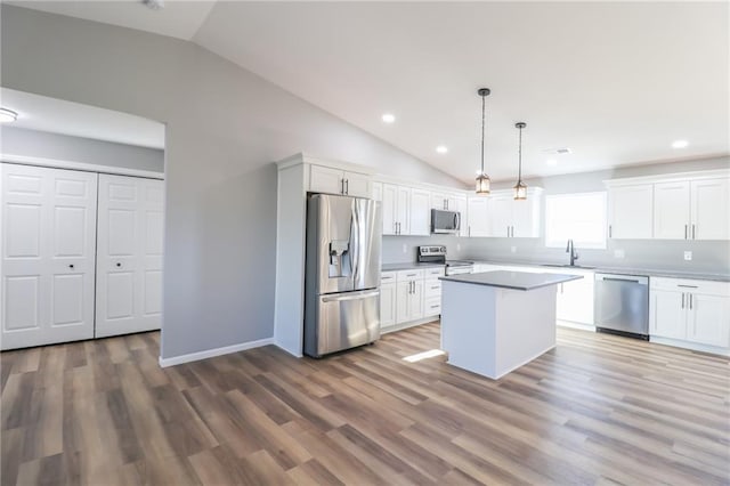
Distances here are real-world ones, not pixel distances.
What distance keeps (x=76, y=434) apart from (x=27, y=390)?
1073 millimetres

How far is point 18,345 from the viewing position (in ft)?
12.6

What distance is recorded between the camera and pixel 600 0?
2338 mm

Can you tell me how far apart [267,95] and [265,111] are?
0.67 feet

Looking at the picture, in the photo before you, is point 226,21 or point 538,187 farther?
point 538,187

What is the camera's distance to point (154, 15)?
306cm

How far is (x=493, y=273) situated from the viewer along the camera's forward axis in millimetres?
4227

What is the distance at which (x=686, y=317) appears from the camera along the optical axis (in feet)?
13.9

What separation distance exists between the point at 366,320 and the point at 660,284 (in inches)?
150

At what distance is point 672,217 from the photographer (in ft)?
15.1

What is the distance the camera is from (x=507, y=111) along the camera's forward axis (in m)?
3.99

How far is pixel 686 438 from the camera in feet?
7.57

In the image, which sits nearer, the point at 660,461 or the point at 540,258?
the point at 660,461

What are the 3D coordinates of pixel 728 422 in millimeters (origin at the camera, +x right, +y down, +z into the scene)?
(2668, 1319, 2518)

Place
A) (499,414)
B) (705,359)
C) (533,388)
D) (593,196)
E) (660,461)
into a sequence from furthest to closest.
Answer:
(593,196)
(705,359)
(533,388)
(499,414)
(660,461)

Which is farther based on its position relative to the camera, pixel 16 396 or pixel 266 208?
pixel 266 208

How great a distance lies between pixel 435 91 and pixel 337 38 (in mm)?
1233

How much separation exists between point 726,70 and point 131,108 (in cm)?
528

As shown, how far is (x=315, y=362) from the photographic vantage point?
12.1ft

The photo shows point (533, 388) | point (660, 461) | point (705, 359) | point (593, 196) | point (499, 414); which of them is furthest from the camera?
point (593, 196)

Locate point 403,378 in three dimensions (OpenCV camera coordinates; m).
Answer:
(0.37, 1.30, 3.29)

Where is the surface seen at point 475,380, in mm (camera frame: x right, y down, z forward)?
(1045, 1305, 3254)

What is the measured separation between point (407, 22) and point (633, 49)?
71.7 inches
